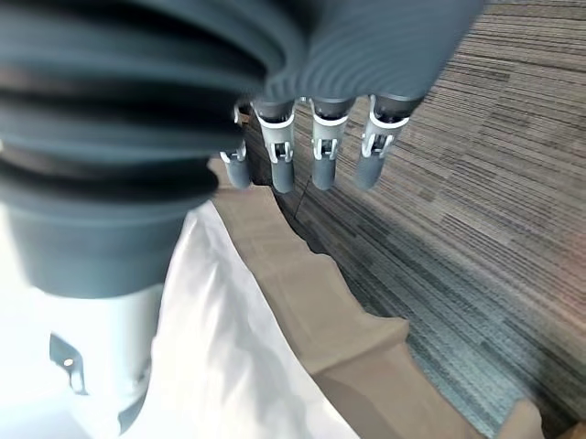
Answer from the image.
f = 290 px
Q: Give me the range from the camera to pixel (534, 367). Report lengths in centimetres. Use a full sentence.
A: The camera is separated from pixel (534, 367) by 45.0 cm.
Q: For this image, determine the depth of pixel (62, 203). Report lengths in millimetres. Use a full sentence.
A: Pixel (62, 203) is at a depth of 57 mm.
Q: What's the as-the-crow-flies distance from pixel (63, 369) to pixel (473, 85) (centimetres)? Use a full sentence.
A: The distance of pixel (63, 369) from pixel (473, 85) is about 67.1 cm.
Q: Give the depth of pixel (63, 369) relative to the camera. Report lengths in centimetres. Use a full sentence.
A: The camera is separated from pixel (63, 369) by 10.2 cm.
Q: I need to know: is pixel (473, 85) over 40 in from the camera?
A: no
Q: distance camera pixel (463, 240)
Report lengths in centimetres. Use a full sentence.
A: Pixel (463, 240) appears at a camera distance of 53.3 cm.
